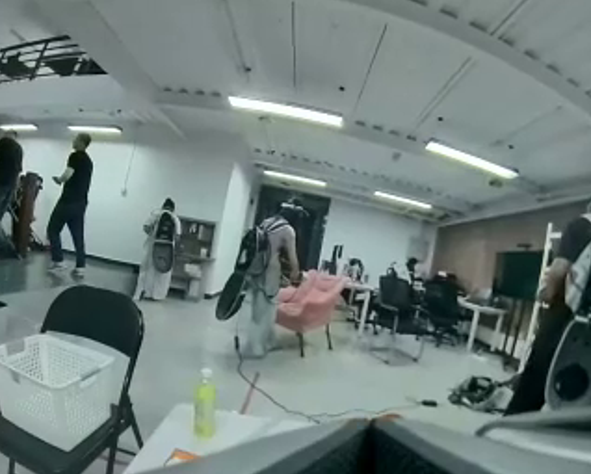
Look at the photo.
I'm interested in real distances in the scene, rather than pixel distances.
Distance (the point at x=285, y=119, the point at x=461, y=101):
210 cm
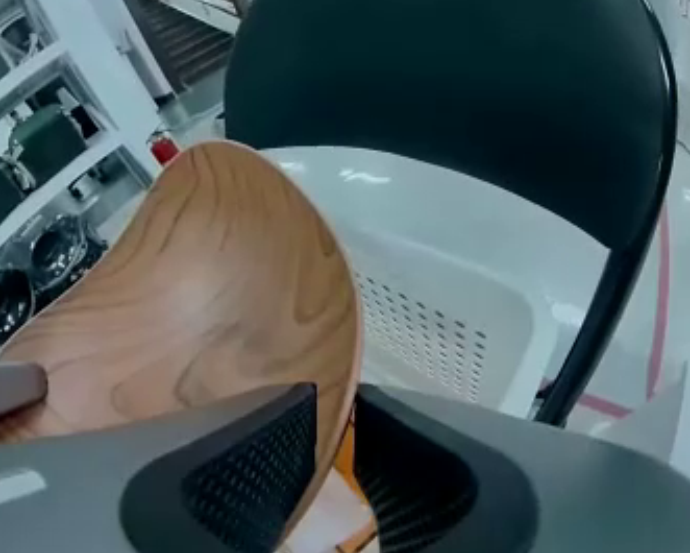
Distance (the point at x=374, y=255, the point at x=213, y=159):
12 cm
